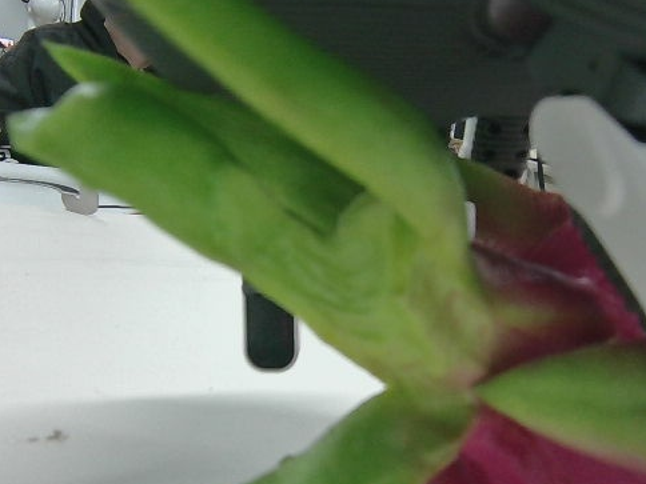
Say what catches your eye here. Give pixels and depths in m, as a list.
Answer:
- dragon fruit (553, 483): 0.106 m

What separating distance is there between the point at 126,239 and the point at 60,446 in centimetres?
24.8

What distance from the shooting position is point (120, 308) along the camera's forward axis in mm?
297

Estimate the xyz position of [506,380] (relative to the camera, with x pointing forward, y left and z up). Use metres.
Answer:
(0.097, -0.029, -0.022)

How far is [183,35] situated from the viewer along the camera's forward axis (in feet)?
0.281

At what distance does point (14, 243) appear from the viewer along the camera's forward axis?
1.218 feet

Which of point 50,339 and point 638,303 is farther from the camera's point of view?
point 50,339

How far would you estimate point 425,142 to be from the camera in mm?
91

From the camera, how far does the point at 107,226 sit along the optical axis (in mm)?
446

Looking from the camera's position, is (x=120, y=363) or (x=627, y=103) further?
(x=120, y=363)

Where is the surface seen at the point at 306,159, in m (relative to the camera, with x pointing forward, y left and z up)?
(0.099, 0.003, 0.013)

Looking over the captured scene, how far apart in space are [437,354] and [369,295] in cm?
1.5

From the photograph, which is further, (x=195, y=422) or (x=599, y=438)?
(x=195, y=422)

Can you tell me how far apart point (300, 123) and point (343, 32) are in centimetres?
1.3

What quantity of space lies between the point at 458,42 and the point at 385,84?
12 millimetres

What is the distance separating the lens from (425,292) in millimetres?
96

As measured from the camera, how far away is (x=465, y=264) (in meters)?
0.097

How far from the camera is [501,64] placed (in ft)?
0.286
